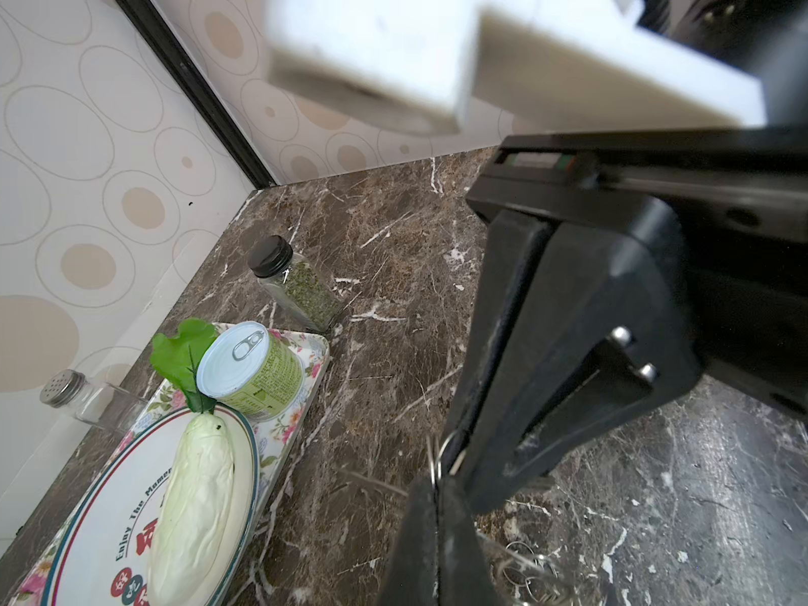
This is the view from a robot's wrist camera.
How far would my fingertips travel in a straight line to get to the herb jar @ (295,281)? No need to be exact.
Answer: About 29 centimetres
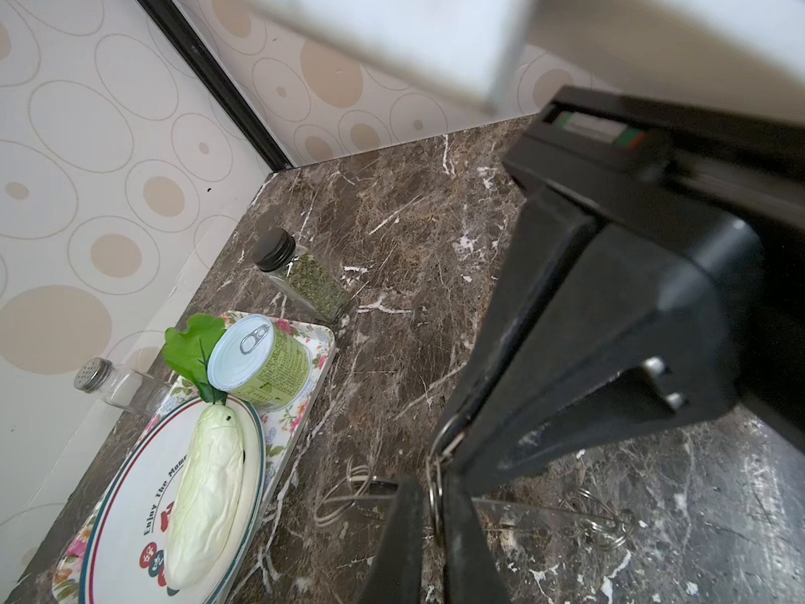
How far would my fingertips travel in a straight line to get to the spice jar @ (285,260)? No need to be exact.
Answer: About 28 centimetres
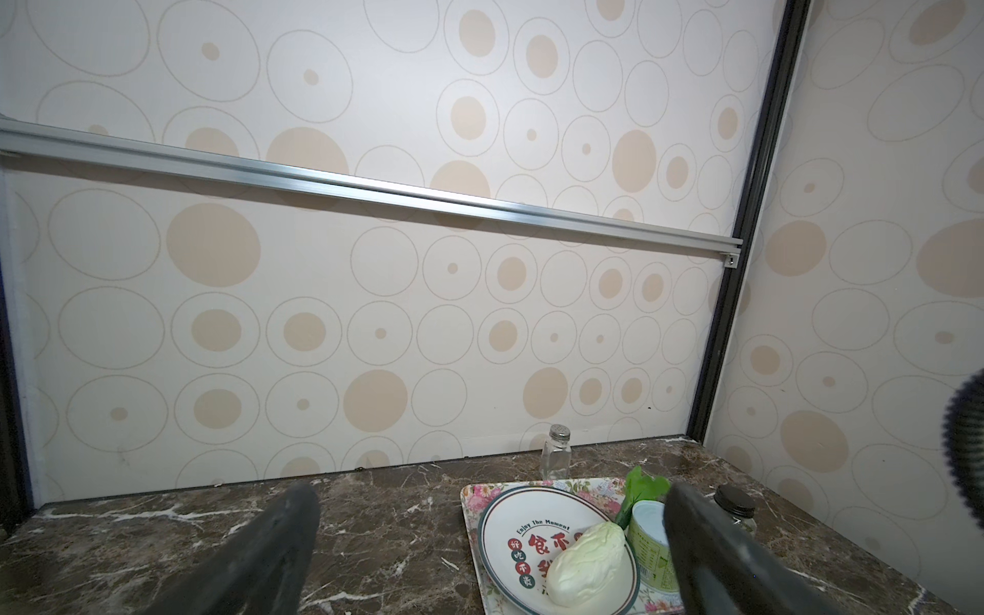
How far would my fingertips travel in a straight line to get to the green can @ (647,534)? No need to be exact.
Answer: About 43 centimetres
